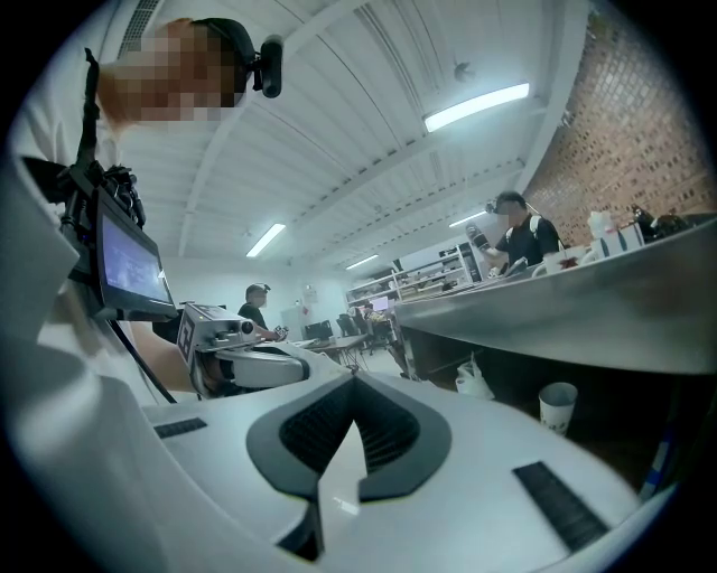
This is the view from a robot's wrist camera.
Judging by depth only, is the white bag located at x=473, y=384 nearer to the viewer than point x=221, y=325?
No.
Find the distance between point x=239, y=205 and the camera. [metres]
It's 1.950 metres away.
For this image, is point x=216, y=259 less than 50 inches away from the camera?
No.
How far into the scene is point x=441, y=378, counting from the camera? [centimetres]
Around 52.4 centimetres.
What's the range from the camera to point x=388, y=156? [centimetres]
Roughly 182.5 centimetres.
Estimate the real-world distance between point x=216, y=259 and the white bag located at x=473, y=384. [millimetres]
The distance is about 4195 millimetres.
